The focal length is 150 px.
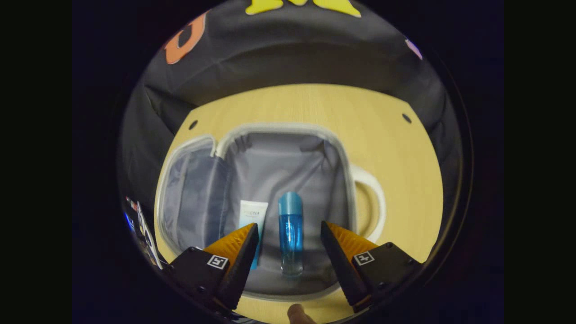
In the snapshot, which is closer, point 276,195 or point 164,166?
point 276,195

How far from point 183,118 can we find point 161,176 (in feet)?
0.921

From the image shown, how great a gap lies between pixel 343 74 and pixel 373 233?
576 millimetres

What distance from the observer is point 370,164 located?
0.274 metres

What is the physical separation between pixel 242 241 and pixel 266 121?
330 mm

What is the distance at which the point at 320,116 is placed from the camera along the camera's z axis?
0.346 m

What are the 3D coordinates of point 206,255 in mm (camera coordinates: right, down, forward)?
(-52, 59, 71)

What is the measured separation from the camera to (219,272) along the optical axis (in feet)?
0.188

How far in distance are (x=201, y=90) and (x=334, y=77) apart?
19.10 inches

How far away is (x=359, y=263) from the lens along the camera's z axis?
63mm

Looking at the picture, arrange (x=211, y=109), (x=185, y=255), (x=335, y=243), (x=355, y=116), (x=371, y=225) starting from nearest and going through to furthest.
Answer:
(x=185, y=255), (x=335, y=243), (x=371, y=225), (x=355, y=116), (x=211, y=109)

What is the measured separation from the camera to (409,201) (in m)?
0.229

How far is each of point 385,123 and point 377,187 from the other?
0.247 metres

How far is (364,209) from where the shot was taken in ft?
0.766

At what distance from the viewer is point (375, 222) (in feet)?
0.722

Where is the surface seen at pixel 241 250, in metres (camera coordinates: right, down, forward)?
(-0.033, 0.064, 0.092)

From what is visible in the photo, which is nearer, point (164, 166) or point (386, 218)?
point (386, 218)

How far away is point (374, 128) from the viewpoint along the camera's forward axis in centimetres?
32.1

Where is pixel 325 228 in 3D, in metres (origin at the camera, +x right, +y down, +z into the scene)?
(0.040, 0.060, 0.135)

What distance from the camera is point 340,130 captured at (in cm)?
32.0

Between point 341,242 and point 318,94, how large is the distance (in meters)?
0.464

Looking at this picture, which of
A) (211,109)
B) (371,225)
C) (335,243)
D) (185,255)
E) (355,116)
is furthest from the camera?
(211,109)

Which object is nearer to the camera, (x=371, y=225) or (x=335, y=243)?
(x=335, y=243)
